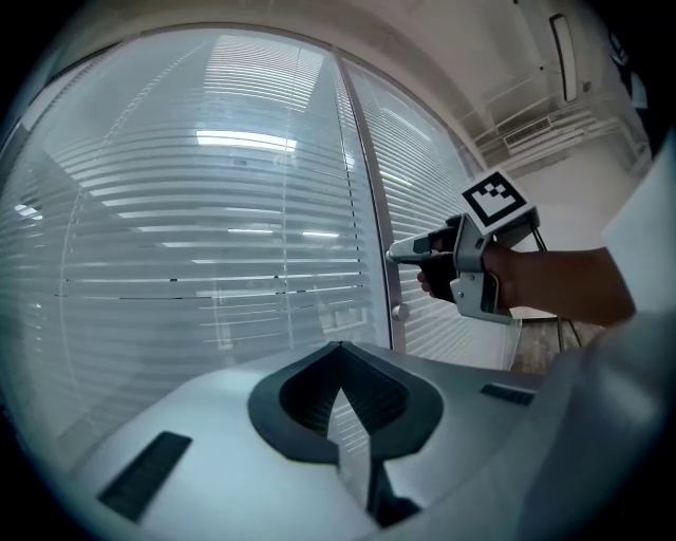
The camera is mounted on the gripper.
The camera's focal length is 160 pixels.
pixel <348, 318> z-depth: 0.225 metres.
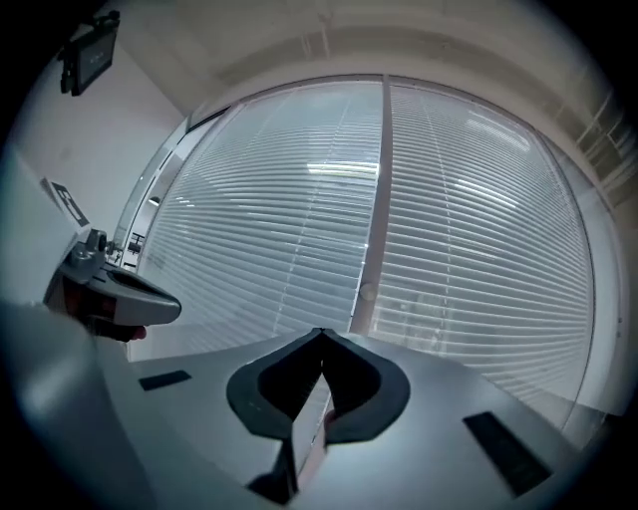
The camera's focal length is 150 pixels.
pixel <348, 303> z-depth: 0.262 metres.
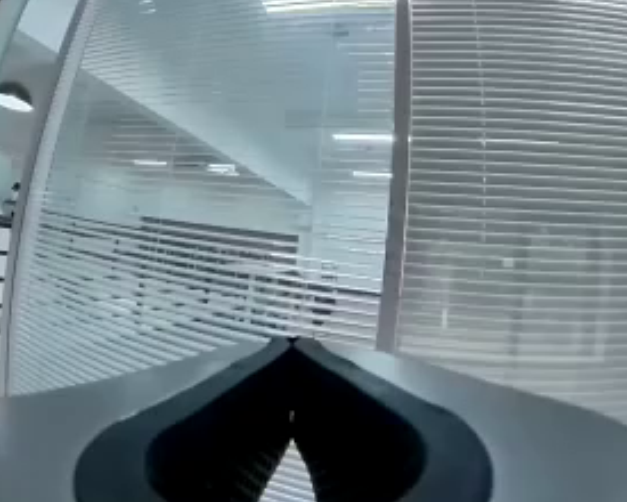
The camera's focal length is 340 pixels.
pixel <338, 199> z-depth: 0.634 metres.
